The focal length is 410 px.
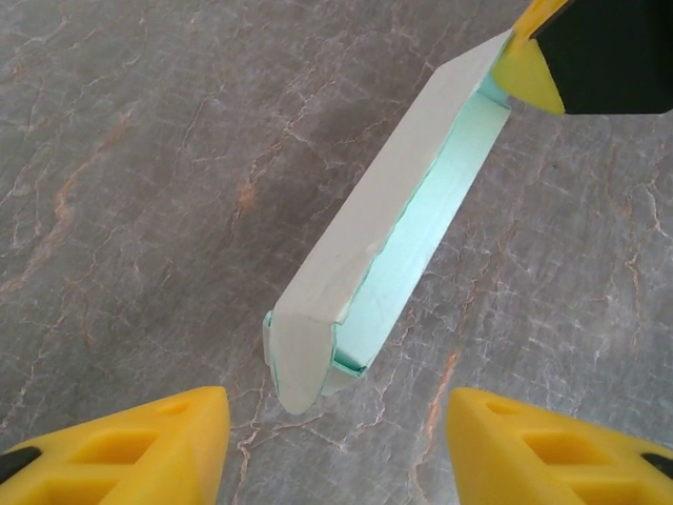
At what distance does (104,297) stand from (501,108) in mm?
234

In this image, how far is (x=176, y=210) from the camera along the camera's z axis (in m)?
0.27

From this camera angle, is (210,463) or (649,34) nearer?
(210,463)

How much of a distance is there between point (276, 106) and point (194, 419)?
0.27 metres

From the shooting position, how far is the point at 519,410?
7.8cm

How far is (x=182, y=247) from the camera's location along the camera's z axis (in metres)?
0.26

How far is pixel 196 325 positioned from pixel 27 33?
0.848ft

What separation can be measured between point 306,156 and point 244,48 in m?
0.11

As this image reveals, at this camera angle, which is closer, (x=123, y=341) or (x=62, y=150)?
(x=123, y=341)

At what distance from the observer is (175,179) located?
0.27 metres

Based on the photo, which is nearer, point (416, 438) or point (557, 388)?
point (416, 438)

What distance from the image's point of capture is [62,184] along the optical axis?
0.26 m

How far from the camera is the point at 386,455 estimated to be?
0.746 feet

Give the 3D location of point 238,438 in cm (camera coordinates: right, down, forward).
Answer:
(-5.0, 9.9, 22.1)

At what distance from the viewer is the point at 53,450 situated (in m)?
0.06

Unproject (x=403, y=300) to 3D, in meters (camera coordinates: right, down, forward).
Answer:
(0.027, 0.018, 0.156)

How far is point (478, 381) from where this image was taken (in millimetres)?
250

